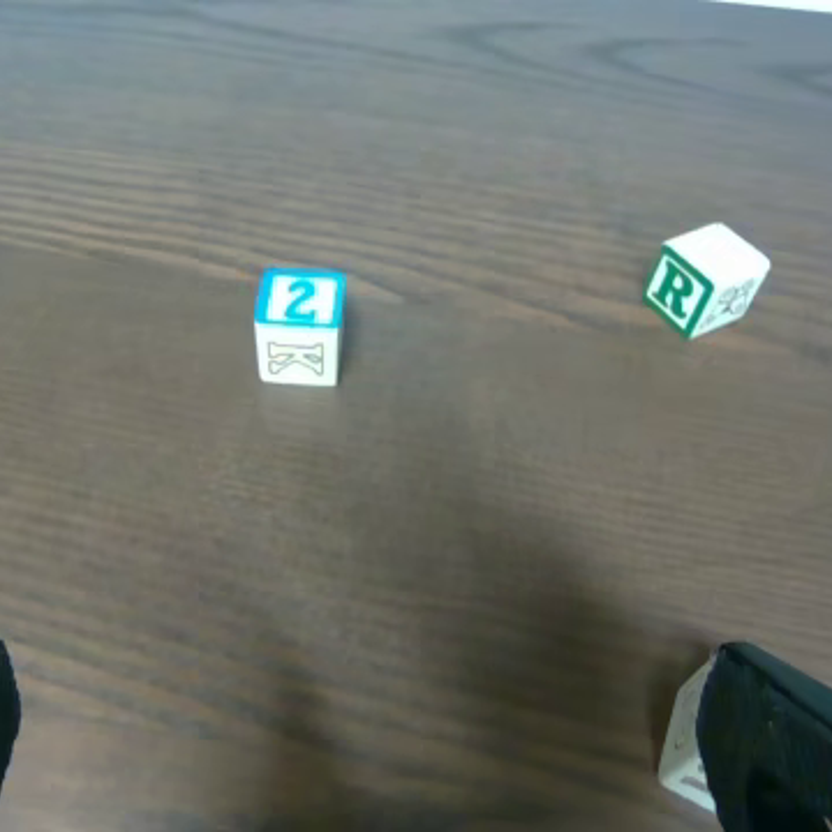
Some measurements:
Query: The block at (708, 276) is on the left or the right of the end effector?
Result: Right.
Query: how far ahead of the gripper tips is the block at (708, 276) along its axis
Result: 8.1 inches.
